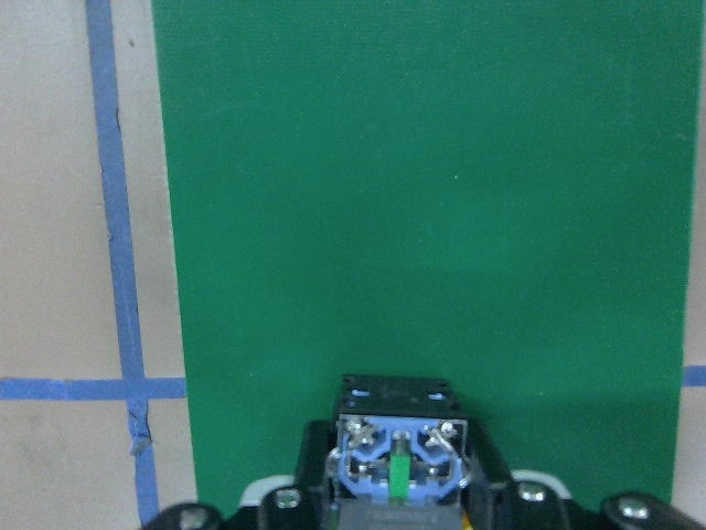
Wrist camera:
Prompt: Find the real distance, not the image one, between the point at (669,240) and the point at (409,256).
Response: 7.4 centimetres

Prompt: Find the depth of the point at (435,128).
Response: 14.4 centimetres

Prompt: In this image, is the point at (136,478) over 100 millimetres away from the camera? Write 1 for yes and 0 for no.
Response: 1

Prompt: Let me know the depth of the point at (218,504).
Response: 16.3 centimetres

